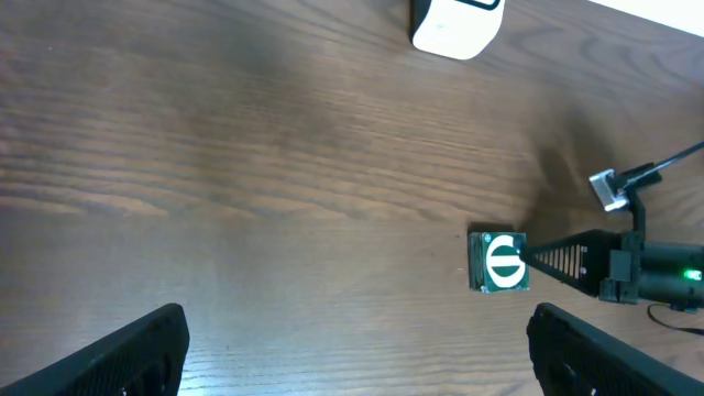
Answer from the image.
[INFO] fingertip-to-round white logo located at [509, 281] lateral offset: right by 6.5 in
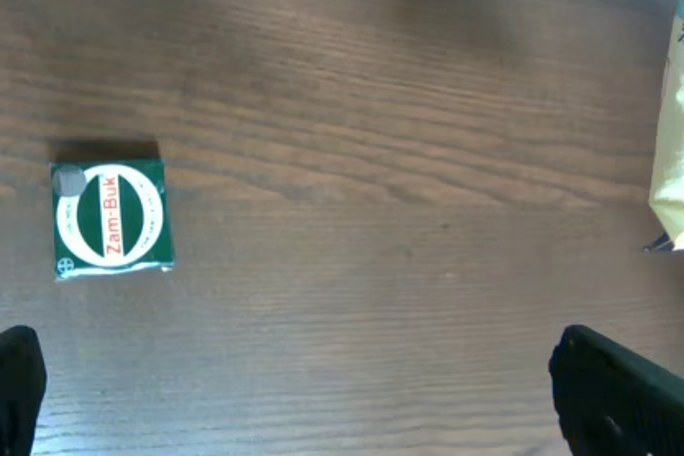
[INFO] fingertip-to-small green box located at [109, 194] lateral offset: left by 4.0 in
